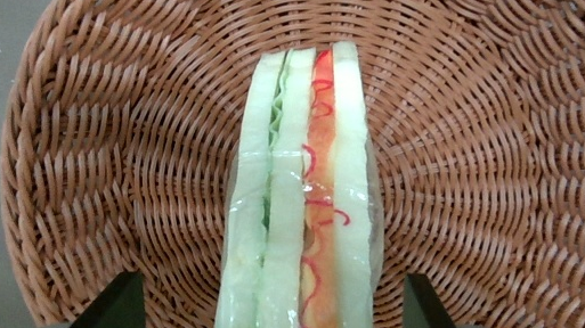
Getting the TCP in line with the sandwich at (x=301, y=247) takes 9 mm right and 20 mm up.
